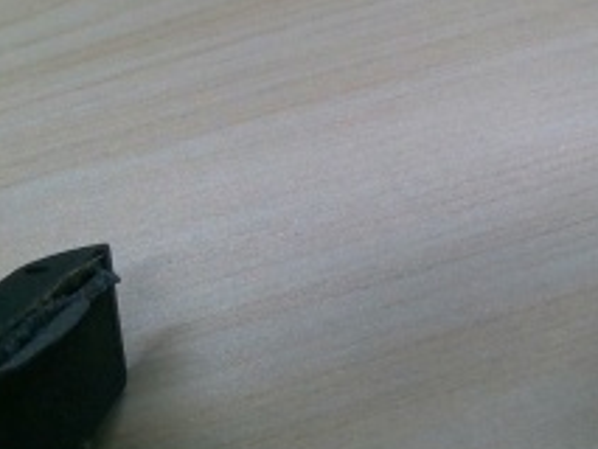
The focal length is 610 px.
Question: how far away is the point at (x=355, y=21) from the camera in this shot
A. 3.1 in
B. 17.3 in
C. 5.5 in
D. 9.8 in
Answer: C.

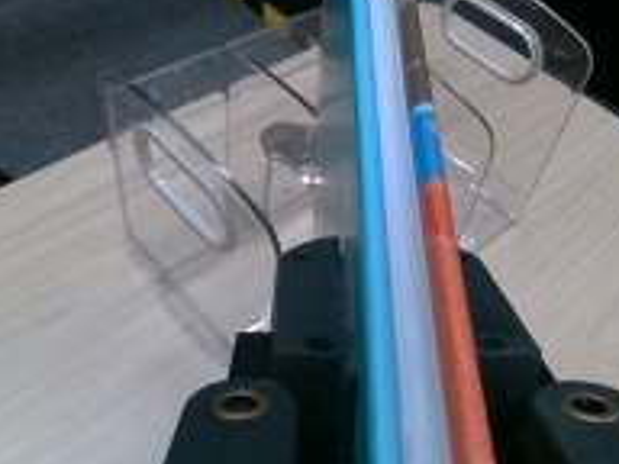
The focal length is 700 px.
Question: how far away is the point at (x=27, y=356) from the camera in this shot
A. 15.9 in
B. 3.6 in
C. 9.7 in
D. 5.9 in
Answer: A.

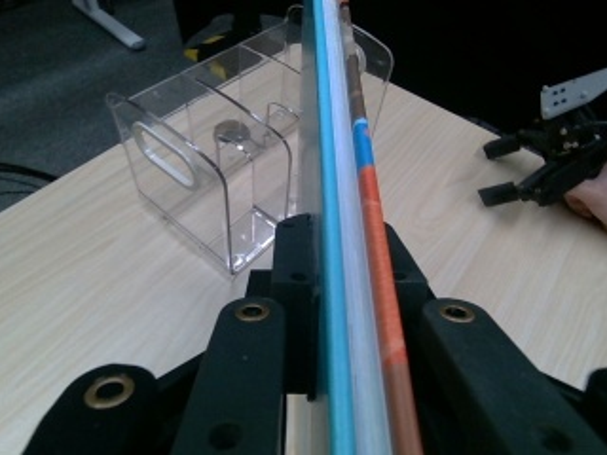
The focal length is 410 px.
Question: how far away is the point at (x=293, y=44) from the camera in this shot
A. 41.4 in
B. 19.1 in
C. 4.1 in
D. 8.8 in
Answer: B.

